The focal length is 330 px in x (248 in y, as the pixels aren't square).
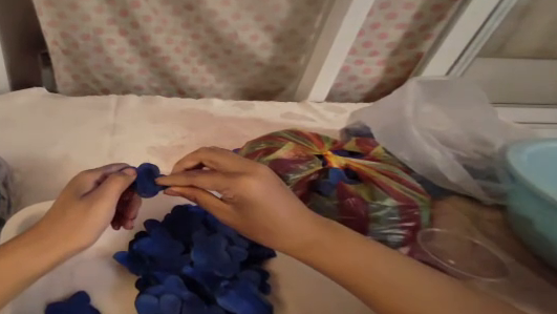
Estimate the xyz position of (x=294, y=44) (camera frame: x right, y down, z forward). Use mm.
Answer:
(44, -379, 899)

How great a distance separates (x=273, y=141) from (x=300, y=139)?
0.04 meters

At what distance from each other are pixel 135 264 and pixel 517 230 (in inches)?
17.95

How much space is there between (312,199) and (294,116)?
41.1cm

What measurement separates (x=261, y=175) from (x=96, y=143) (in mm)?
370

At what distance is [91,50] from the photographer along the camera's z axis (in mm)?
693

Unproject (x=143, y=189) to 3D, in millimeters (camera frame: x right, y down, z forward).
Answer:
(-100, 36, 250)

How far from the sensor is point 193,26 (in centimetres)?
79.2

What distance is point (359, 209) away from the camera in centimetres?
41.3

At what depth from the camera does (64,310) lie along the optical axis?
25.9 cm

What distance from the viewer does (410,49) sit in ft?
3.48

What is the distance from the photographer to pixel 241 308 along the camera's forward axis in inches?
11.61

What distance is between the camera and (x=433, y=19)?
1.01m

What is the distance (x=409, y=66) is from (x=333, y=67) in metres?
0.33

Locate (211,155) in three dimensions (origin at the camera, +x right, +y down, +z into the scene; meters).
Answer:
(-0.049, -0.001, 0.262)

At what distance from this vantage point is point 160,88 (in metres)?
0.86

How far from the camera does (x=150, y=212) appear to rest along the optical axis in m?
0.36
